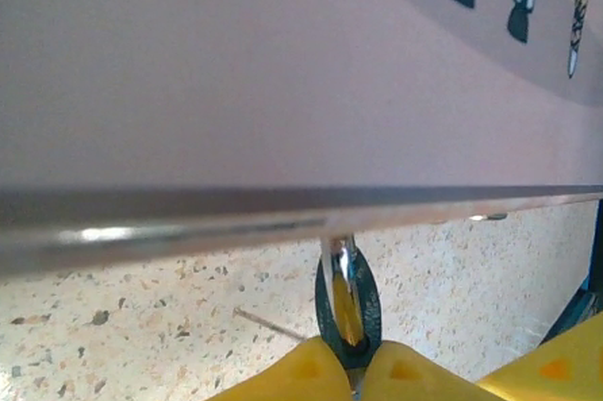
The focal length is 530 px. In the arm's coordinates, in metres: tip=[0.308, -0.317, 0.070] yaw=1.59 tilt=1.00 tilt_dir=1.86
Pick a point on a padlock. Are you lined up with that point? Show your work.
Padlock: at (348, 315)
Going straight down, the gripper lands at: (156, 290)
Offset right in the picture ≈ 0.002 m
Offset up in the picture ≈ 0.009 m (as if seen from straight overhead; perspective puts the point's pixel below the landing spot)
Picture right, in the arm's axes = (cos(yaw), sin(yaw)) = (cos(1.59), sin(1.59)) = (-0.019, 1.000)
Picture up, in the arm's axes = (-sin(yaw), cos(yaw)) = (-1.000, -0.019)
Move = offset right × picture right + offset up × picture up = 0.002 × (-0.019, 1.000) + 0.009 × (-1.000, -0.019) = (-0.009, 0.002) m
Target = tip + move = (0.308, -0.317) + (-0.009, 0.002) = (0.299, -0.315) m
Distance to move = √((-0.009)² + 0.002²) = 0.009 m
Lined up (within 0.02 m)? 0.009 < 0.02, so yes
